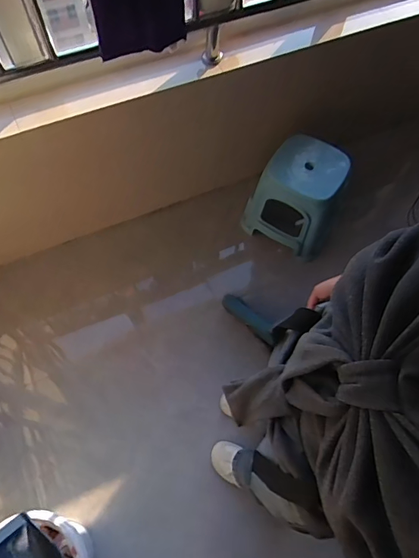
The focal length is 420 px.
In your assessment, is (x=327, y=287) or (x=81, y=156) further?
(x=81, y=156)

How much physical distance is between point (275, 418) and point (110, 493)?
3.230 ft

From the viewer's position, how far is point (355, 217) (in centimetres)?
203.9

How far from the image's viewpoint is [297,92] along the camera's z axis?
137.7 centimetres

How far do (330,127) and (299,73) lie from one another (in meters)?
0.389

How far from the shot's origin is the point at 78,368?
7.540 feet

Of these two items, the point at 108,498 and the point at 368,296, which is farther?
the point at 108,498

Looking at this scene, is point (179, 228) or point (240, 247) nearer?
point (179, 228)

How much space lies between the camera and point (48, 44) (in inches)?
40.37

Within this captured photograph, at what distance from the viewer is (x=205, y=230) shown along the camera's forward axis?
1920 mm

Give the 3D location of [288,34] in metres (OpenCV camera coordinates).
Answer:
(0.236, -0.733, 1.243)

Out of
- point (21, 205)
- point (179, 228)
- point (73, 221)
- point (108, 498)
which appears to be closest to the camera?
point (108, 498)

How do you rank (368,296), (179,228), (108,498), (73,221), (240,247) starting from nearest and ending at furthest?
1. (368,296)
2. (108,498)
3. (73,221)
4. (179,228)
5. (240,247)

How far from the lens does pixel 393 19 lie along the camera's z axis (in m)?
1.239

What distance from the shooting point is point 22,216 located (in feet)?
4.741

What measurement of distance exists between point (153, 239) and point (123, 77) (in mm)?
795

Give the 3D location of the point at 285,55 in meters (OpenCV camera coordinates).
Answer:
(0.218, -0.639, 1.188)

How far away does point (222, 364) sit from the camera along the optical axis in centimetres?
142.3

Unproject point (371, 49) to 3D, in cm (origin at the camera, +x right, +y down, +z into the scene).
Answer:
(49.6, -70.7, 127.8)

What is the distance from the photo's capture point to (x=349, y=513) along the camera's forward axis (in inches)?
10.54

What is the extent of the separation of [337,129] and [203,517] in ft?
4.748

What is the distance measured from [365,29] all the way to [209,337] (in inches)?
42.24

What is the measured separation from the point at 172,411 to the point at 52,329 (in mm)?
1152
